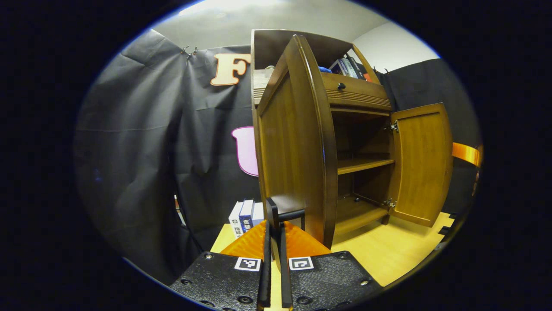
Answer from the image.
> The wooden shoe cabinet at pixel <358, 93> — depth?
approximately 357 mm
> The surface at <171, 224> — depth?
approximately 404 mm
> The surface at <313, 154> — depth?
approximately 117 mm
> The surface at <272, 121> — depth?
approximately 239 mm
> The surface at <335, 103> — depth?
approximately 347 mm
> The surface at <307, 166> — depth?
approximately 128 mm
